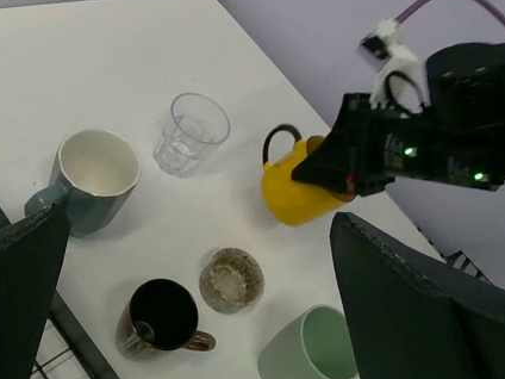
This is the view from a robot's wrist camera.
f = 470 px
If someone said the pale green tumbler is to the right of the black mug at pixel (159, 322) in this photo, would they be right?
yes
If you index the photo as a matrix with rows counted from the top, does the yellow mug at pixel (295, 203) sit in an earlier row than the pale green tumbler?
yes
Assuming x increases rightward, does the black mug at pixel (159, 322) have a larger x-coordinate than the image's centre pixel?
no
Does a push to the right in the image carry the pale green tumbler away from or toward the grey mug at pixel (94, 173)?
away from
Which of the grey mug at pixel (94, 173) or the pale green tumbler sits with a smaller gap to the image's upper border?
the grey mug
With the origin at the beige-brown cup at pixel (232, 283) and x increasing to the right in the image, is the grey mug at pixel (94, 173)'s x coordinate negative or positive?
negative
